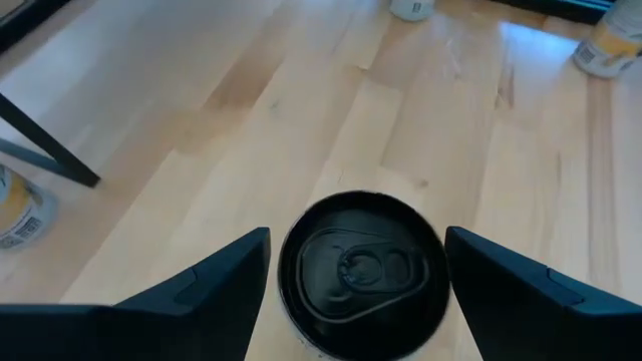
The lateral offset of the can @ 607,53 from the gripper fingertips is 29.5 cm to the right.
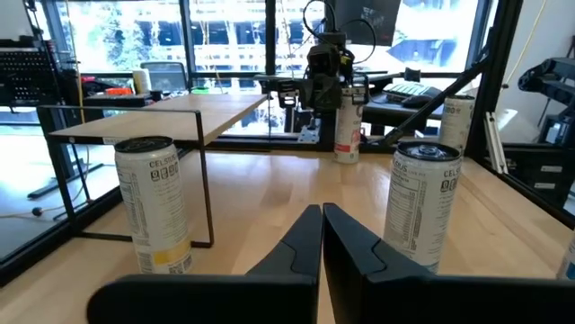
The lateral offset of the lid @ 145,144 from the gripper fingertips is 15.5 cm to the left.
